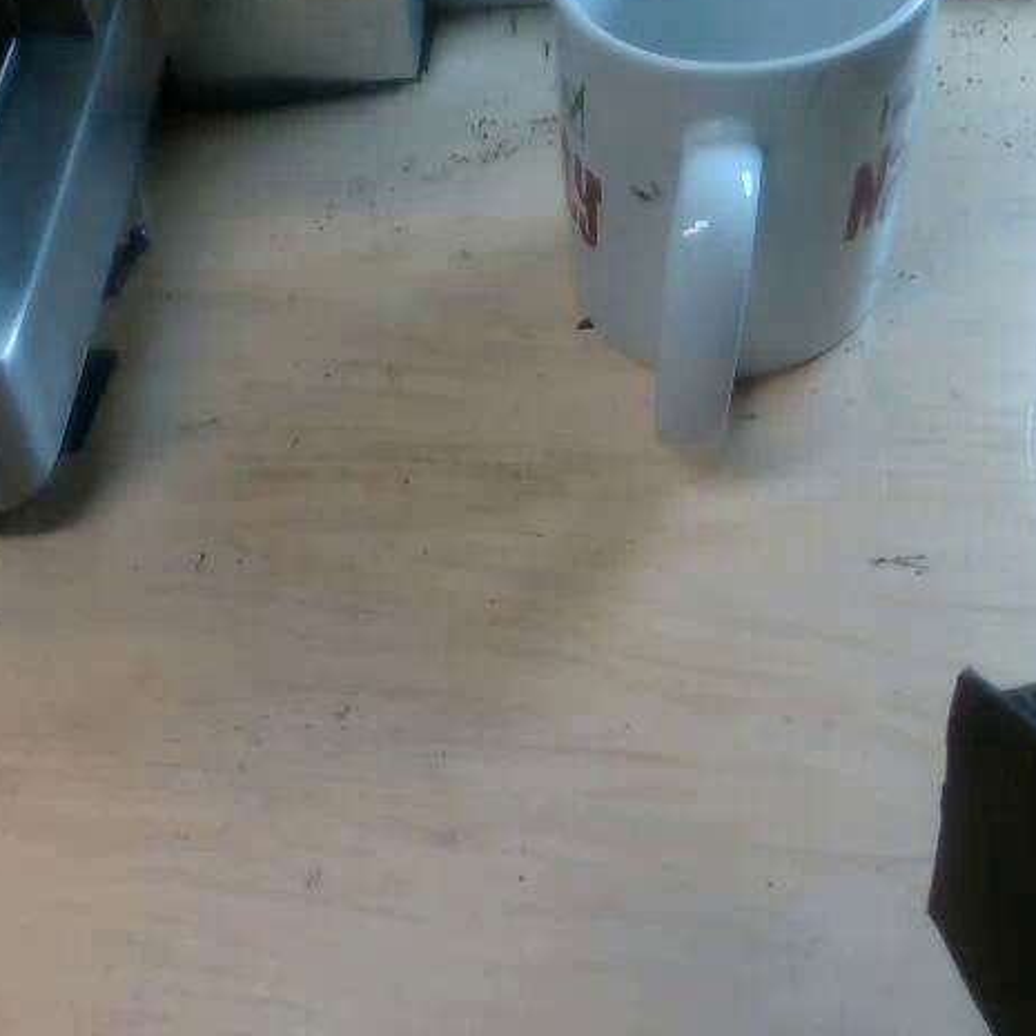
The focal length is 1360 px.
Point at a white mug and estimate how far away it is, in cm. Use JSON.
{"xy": [740, 99], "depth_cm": 27.1}
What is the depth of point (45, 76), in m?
0.367
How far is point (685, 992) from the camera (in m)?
0.262
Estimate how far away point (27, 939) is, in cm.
29.0
